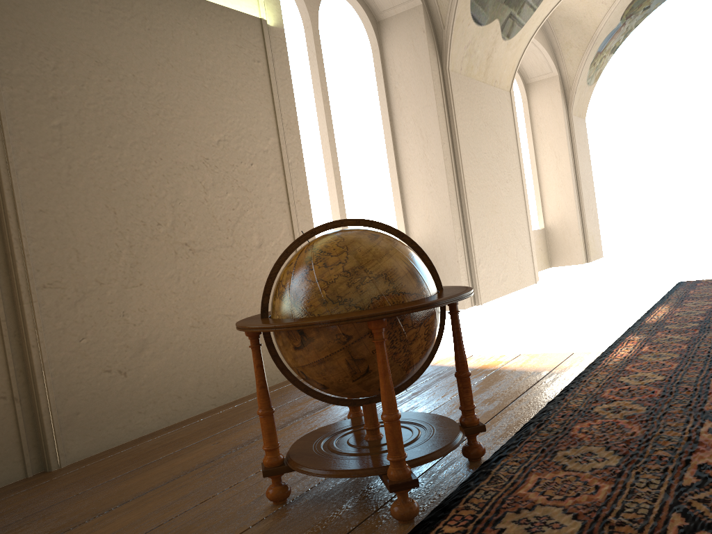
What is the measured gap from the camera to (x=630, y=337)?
6077 mm

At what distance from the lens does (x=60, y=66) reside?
4852 millimetres

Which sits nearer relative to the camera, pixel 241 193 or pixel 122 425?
pixel 122 425

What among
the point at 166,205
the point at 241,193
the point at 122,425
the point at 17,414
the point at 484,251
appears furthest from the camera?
the point at 484,251

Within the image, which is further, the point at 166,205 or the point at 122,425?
the point at 166,205

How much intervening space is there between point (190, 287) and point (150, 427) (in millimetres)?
1290

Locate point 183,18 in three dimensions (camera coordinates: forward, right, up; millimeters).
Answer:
(5939, -1664, 2513)

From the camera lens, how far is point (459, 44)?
10.9 m

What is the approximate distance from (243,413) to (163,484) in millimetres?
1593

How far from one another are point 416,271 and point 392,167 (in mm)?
8185

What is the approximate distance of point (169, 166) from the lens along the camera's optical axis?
5.63m

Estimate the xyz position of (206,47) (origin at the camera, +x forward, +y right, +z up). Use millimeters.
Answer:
(6155, -1489, 2313)

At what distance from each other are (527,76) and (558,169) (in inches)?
107

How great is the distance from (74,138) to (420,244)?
6995 mm

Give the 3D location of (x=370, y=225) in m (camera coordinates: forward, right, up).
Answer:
(3.34, 0.08, 0.29)

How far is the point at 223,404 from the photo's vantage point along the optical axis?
5.89 meters

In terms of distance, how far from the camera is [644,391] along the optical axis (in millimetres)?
4191

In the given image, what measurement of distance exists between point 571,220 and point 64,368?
15.1 metres

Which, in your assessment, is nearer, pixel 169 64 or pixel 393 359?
pixel 393 359

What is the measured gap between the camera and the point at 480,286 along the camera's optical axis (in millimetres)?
10998

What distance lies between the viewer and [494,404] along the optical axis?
4539 millimetres

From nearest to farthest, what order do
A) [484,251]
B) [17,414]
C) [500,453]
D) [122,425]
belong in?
[500,453] < [17,414] < [122,425] < [484,251]

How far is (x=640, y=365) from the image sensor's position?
495cm
